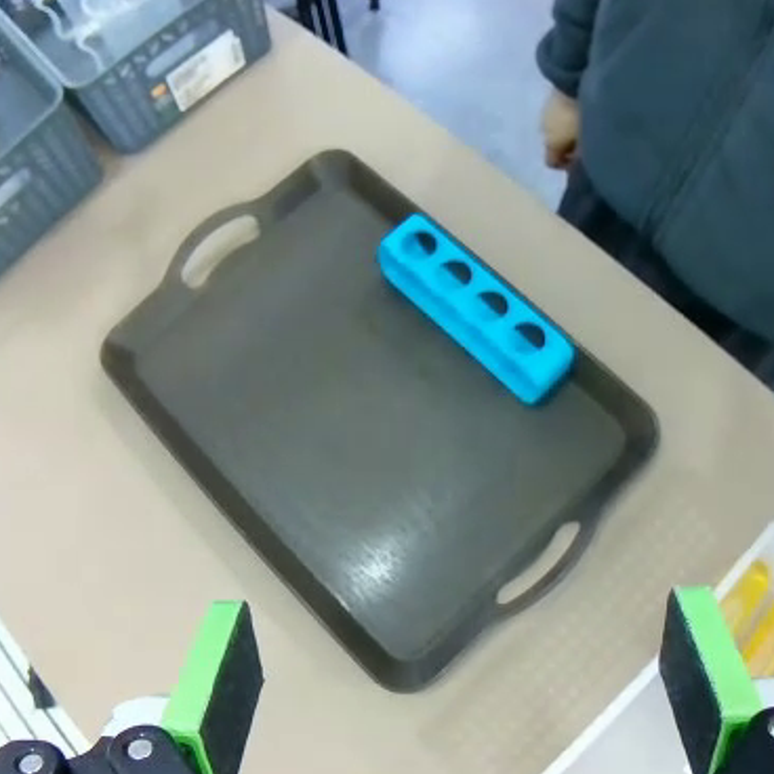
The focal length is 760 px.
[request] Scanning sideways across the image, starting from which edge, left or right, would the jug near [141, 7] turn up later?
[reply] Right
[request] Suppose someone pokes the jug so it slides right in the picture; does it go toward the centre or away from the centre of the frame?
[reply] Toward the centre
